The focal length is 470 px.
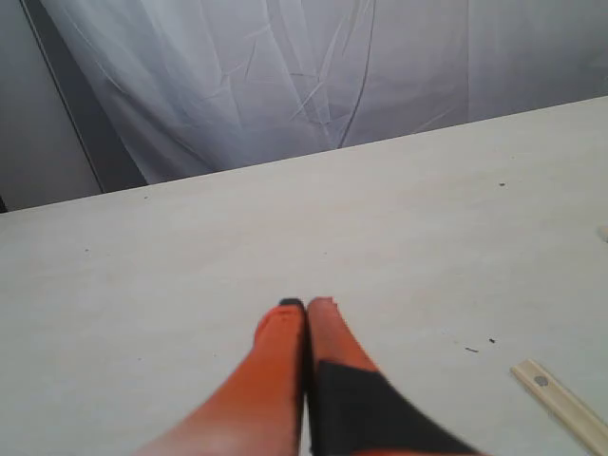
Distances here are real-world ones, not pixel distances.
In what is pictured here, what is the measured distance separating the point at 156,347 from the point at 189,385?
2.29 inches

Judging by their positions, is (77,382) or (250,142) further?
(250,142)

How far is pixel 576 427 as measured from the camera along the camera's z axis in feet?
0.906

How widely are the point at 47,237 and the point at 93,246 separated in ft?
0.289

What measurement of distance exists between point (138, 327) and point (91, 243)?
7.65 inches

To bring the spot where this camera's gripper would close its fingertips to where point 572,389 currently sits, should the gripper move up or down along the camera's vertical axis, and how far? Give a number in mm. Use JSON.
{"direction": "down", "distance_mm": 85}

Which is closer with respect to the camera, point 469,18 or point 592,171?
point 592,171

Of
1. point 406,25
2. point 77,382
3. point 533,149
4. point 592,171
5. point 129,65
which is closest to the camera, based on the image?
point 77,382

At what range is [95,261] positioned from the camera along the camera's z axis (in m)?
0.533

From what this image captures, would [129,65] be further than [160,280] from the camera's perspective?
Yes

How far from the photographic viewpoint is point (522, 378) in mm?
313

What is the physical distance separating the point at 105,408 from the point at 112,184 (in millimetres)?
804

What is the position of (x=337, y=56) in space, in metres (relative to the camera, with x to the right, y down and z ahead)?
(0.057, -0.244, 0.760)

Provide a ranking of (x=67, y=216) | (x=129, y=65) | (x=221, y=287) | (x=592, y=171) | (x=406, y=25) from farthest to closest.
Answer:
(x=129, y=65) > (x=406, y=25) > (x=67, y=216) > (x=592, y=171) > (x=221, y=287)

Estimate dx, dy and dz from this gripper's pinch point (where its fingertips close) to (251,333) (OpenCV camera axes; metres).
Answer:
(-0.044, 0.074, 0.272)

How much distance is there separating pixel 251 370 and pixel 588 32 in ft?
2.887

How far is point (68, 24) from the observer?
0.785m

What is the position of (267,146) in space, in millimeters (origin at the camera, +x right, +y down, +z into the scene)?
(-63, -108, 841)

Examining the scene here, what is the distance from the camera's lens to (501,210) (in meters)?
0.486

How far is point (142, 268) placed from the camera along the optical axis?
0.505 m

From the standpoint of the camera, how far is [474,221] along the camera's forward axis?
0.477 metres

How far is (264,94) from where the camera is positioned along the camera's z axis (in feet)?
2.590

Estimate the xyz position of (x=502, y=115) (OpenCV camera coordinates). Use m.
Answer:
(0.350, -0.161, 0.827)

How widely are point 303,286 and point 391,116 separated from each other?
0.474 m

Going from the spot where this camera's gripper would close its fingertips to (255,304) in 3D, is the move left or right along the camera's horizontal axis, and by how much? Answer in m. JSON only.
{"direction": "left", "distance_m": 0.044}

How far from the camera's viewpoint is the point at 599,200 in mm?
473

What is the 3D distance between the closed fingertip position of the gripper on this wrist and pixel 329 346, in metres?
0.029
